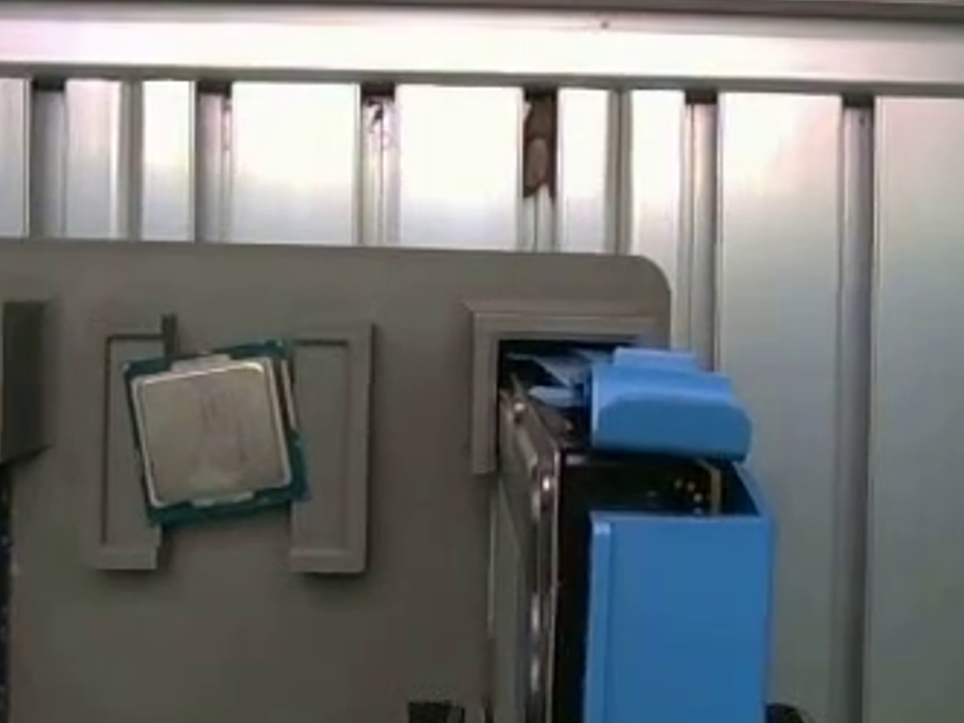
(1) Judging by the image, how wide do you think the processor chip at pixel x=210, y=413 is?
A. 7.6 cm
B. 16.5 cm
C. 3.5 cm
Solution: C.
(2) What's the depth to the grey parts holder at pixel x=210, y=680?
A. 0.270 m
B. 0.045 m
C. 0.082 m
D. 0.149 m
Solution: A.
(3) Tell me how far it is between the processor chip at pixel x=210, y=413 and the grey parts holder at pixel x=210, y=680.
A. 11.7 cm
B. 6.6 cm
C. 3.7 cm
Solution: B.
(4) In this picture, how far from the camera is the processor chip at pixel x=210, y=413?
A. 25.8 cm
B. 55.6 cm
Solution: A.
